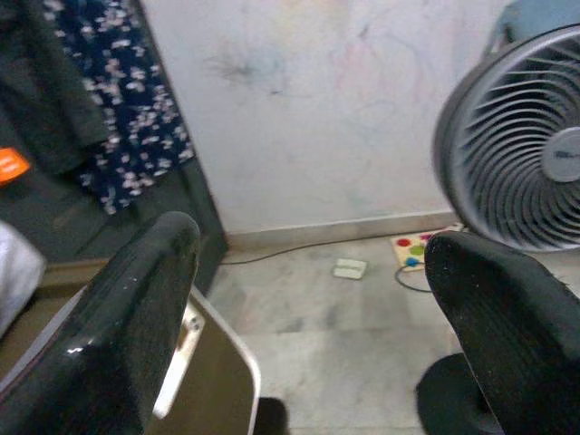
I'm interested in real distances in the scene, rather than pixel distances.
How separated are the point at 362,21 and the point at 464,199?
84.5cm

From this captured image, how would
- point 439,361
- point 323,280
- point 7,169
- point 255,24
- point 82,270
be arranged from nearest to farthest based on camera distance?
point 82,270 < point 7,169 < point 439,361 < point 255,24 < point 323,280

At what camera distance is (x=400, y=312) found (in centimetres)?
107.3

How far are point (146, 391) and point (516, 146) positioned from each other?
17.92 inches

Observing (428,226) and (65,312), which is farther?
(428,226)

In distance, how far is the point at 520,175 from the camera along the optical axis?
0.427 meters

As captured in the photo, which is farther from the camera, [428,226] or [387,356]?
[428,226]

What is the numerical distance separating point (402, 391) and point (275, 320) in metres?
0.424

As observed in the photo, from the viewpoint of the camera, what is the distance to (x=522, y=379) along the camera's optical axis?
0.066 metres

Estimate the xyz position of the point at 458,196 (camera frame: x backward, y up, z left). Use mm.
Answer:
(-441, 26, -198)

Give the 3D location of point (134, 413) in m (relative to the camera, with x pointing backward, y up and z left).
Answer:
(-0.066, -0.035, 0.029)

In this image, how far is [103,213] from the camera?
87.3cm

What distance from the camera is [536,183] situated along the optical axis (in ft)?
1.409

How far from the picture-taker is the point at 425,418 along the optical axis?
819 millimetres

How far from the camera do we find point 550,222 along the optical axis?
1.446ft

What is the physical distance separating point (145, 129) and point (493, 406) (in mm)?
1036

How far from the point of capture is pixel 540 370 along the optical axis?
6.1cm

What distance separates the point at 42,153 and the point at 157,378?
0.807 metres

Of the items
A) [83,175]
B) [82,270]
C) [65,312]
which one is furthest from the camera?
[83,175]

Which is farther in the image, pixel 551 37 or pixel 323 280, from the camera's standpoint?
pixel 323 280

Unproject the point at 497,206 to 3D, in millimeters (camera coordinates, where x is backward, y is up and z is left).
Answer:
(-445, 14, -248)

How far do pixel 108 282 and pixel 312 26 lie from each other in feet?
3.922

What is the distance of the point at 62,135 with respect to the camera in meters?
0.724
